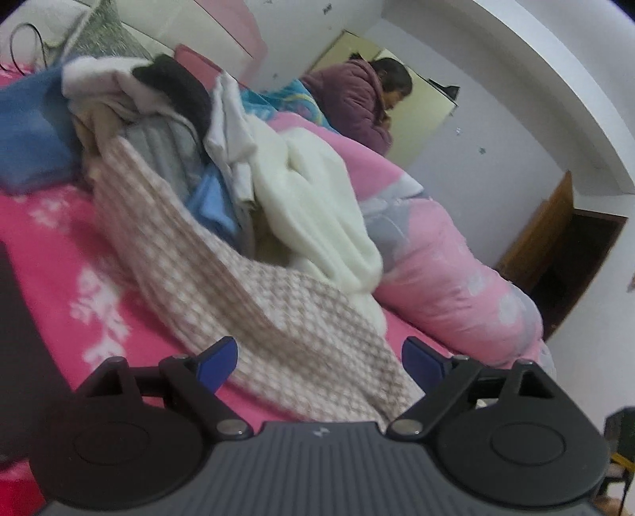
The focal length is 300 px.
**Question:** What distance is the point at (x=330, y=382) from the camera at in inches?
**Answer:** Approx. 11.0 inches.

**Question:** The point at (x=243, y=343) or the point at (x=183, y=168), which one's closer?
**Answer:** The point at (x=243, y=343).

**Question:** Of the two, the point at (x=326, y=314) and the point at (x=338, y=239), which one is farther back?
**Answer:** The point at (x=338, y=239).

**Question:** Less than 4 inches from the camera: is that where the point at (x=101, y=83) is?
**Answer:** No.

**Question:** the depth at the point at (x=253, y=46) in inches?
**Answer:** Approx. 45.4 inches.

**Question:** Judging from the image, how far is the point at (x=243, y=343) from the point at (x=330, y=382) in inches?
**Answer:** Approx. 3.8 inches.

